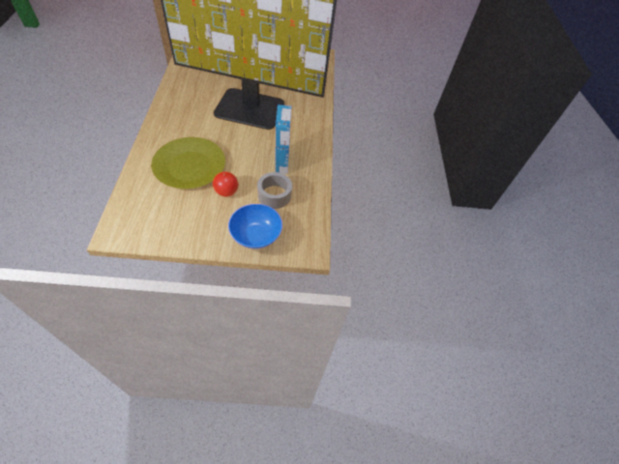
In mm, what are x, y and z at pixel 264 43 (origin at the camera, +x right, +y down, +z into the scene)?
(-134, -559, 1176)

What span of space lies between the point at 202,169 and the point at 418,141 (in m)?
1.53

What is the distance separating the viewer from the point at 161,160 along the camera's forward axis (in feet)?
3.94

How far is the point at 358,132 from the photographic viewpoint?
2343mm

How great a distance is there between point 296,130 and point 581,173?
1.88 metres

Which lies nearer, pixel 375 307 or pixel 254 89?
pixel 254 89

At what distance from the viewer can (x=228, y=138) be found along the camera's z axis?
129.8 centimetres

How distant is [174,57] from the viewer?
129.0cm

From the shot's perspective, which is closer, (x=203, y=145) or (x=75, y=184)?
(x=203, y=145)

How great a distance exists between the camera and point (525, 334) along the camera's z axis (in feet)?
5.55

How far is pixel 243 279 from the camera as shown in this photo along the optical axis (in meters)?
1.73

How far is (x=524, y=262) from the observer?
1907mm

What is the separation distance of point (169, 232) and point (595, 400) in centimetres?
171.0

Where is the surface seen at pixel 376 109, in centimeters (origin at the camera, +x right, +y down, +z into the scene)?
(42.1, -76.7, 248.2)

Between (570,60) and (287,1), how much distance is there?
1.10m

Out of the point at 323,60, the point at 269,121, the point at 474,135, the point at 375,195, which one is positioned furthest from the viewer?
the point at 375,195

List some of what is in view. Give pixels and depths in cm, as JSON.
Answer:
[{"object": "plate", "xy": [188, 162], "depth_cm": 121.7}, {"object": "bowl", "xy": [254, 225], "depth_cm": 110.3}, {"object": "box", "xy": [282, 138], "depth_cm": 111.0}, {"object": "monitor", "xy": [253, 49], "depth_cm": 120.0}]

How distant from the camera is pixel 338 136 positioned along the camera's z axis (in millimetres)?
2310
